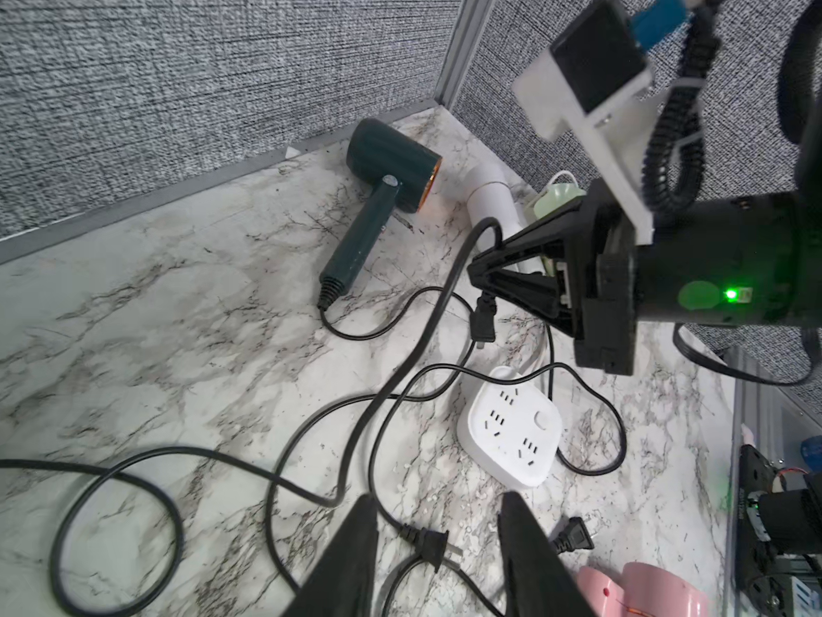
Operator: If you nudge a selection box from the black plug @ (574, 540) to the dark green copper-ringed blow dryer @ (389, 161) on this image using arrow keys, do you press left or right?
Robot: Left.
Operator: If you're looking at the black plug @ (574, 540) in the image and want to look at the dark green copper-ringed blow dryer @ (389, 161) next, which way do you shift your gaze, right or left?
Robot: Left.
